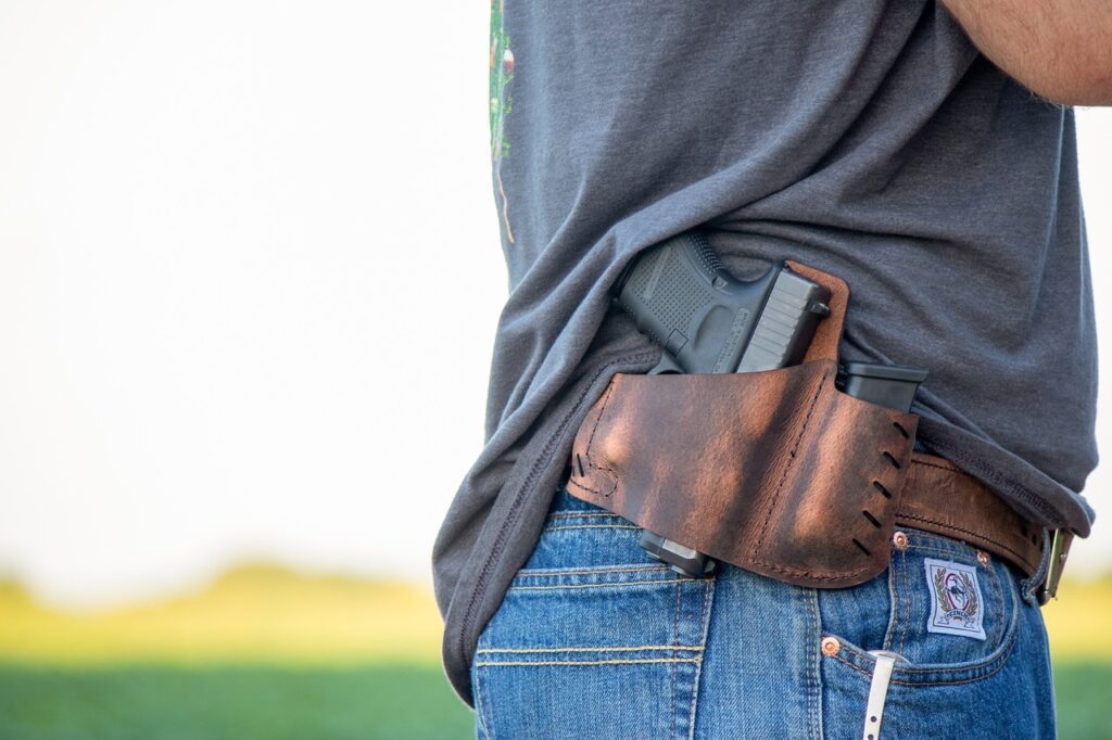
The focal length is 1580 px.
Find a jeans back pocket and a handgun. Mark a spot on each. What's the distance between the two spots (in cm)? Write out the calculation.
Jeans back pocket: at (591, 637), depth ≈ 81.2 cm
Handgun: at (716, 328), depth ≈ 85.7 cm
Gap in the image plane ≈ 17.5 cm
Depth gap = 85.7 - 81.2 = 4.5 cm
Straight-line distance = √(gap in the image plane² + depth gap²) = √(17.5² + 4.5²) = 18.1 cm
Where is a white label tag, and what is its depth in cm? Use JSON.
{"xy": [955, 599], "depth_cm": 80.3}
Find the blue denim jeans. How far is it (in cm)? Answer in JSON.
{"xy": [756, 647], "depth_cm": 79.1}
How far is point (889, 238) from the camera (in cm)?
85.0
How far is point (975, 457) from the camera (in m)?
0.832
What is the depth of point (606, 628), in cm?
81.1
